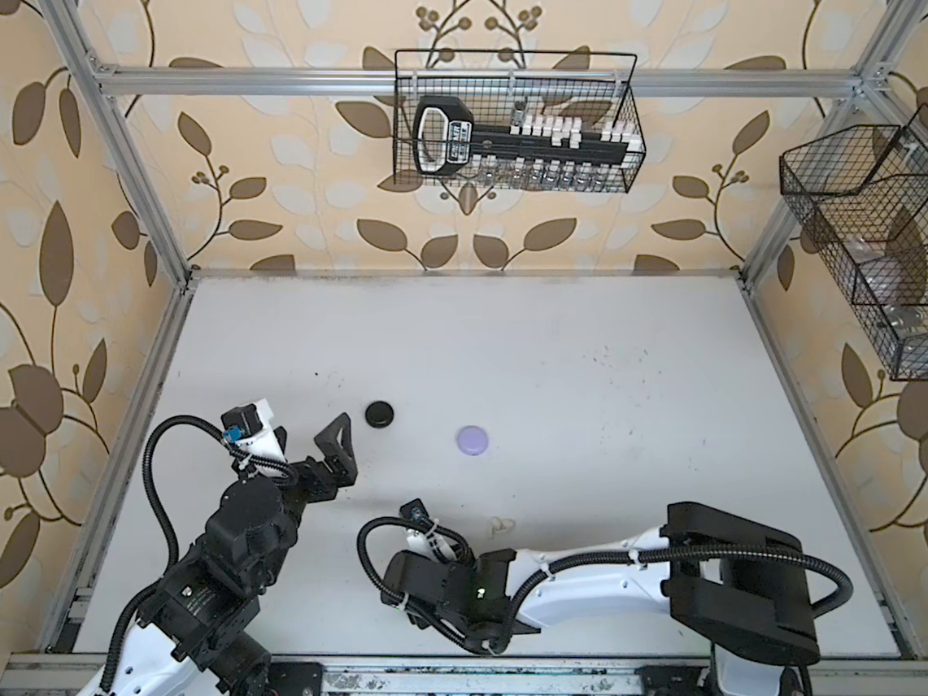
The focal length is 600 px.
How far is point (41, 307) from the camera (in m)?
0.856
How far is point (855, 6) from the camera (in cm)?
86.0
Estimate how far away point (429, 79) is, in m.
0.917
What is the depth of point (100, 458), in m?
1.011
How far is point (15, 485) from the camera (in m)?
0.795
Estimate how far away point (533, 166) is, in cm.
87.8
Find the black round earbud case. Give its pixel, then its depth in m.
(379, 414), 1.010 m
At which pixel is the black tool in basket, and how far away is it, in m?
(446, 141), 0.852 m
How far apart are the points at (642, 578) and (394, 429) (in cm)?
57.5
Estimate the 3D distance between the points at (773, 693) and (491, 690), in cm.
32.7
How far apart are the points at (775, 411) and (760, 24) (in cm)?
61.1
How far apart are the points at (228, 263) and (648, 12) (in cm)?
89.3
